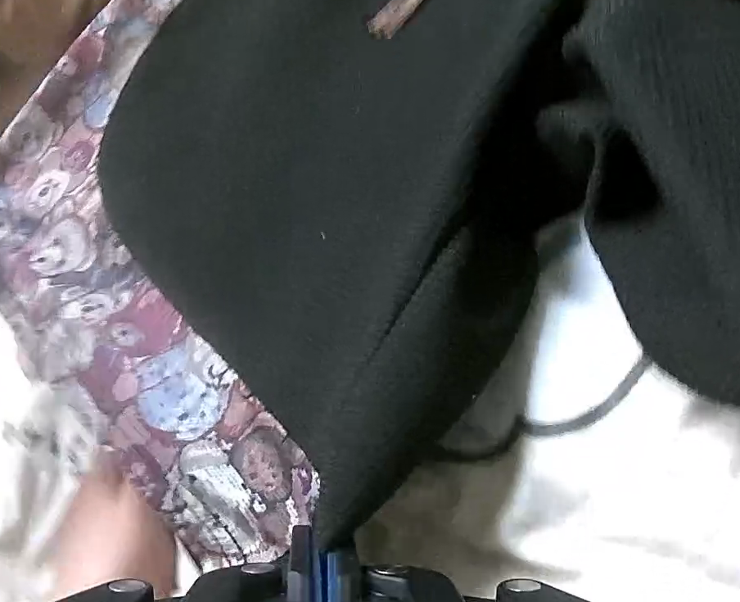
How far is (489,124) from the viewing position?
160 millimetres

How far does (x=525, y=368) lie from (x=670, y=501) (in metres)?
0.06

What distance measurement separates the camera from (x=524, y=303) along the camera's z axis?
0.558ft

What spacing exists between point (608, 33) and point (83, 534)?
0.31 metres

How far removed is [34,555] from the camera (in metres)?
0.31

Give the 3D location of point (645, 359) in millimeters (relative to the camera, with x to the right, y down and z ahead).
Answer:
(72, 13, 147)

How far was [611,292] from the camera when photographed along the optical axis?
0.520ft

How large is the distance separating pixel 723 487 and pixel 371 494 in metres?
0.09

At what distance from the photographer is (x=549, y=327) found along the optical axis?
6.55 inches

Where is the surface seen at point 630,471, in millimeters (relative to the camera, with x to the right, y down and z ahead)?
(67, 41, 141)

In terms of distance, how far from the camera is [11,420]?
1.156 ft

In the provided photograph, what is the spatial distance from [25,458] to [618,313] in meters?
0.34

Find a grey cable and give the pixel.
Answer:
[587,423]

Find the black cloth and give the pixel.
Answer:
(371, 170)

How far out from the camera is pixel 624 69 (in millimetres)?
133

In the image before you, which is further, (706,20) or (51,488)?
(51,488)

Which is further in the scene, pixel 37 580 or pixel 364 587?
pixel 37 580

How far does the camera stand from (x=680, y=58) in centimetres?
12.8

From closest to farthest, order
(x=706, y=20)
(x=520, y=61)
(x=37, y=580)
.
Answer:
1. (x=706, y=20)
2. (x=520, y=61)
3. (x=37, y=580)
